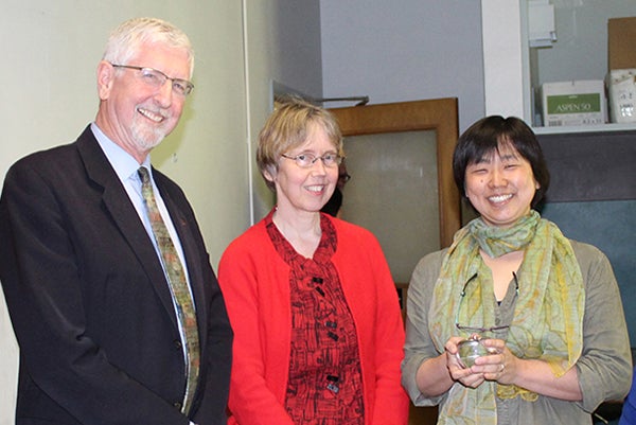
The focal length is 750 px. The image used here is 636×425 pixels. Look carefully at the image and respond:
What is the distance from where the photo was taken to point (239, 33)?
3.25 m

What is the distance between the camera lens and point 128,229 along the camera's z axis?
1516 mm

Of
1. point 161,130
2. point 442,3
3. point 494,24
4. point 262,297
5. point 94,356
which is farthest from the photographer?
point 442,3

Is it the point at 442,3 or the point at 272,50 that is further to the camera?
the point at 442,3

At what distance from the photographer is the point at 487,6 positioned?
342 cm

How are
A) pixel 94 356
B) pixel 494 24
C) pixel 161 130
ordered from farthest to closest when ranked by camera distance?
pixel 494 24
pixel 161 130
pixel 94 356

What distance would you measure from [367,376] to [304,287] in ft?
0.98

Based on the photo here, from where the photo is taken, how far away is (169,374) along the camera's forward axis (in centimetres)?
154

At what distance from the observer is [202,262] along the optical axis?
177cm

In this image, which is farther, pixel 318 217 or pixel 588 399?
pixel 318 217

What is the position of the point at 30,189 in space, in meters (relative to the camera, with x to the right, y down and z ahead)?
(-0.54, -0.04, 1.42)

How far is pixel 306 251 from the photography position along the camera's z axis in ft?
6.89

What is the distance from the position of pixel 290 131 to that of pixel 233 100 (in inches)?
44.6

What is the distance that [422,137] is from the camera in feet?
15.3

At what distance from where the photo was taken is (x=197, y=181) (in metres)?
2.71

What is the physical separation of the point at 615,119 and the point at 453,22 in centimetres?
196

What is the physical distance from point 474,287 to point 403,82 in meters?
3.42

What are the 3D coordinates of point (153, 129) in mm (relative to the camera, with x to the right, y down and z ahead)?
(-358, -180, 1627)

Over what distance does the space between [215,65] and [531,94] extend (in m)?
1.49

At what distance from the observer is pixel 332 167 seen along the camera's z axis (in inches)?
82.5

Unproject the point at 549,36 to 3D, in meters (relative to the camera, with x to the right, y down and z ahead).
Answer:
(1.16, -0.88, 3.74)

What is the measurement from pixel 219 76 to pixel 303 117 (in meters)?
1.00

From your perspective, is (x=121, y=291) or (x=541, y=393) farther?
(x=541, y=393)
